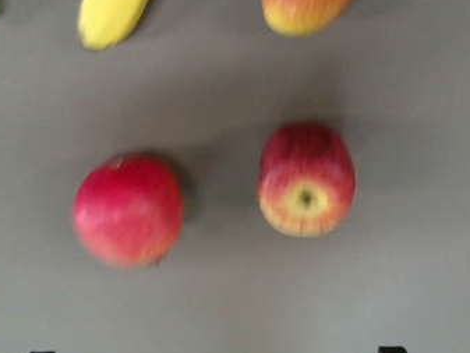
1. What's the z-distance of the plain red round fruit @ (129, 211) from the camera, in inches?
The depth is 14.7 in.
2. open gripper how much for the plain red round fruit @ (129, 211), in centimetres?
Maybe 7.9 cm.
